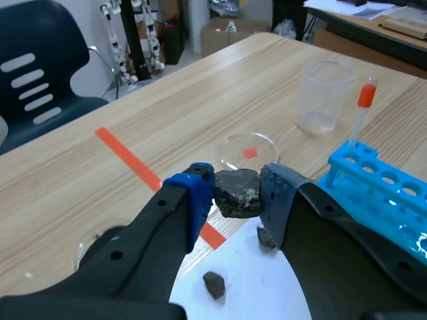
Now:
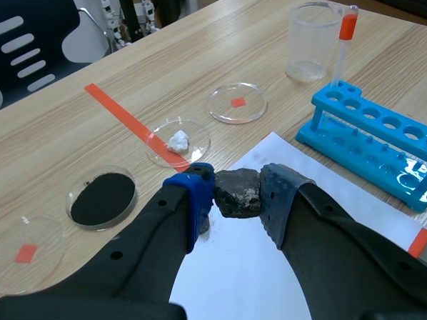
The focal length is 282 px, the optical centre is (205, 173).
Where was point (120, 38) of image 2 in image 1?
[125, 72]
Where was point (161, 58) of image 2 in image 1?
[171, 104]
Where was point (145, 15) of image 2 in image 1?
[150, 50]
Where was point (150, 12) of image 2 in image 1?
[155, 48]
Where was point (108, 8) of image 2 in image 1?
[115, 44]
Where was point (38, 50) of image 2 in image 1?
[47, 84]
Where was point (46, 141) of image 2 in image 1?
[55, 187]
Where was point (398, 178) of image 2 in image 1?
[419, 242]
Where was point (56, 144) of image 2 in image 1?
[65, 191]
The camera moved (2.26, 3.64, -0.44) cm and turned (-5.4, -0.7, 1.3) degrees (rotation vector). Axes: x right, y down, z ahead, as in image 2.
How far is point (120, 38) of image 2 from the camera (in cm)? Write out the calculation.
Match in image 1: (125, 72)
Lens distortion: small
Without the rotation = (125, 72) rotated by (5.4, 0.7, -1.3) degrees = (123, 43)
Shift in y = 43 - 38 = 5 px, too small to triangulate
Estimated depth ≈ 185.2 cm
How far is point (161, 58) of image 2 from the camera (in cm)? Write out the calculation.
Match in image 1: (171, 104)
Lens distortion: small
Without the rotation = (171, 104) rotated by (5.4, 0.7, -1.3) degrees = (172, 76)
Shift in y = 76 - 58 = 18 px
Pixels from centre = 76 - 173 = -97 px
Depth = (focal length * move down - pixels from centre * move ahead) / shift = (282 * 3.64 - (-97) * (-0.44)) / 18 = (1026.48 - 42.68) / 18 = 983.8 / 18 = 54.7 cm
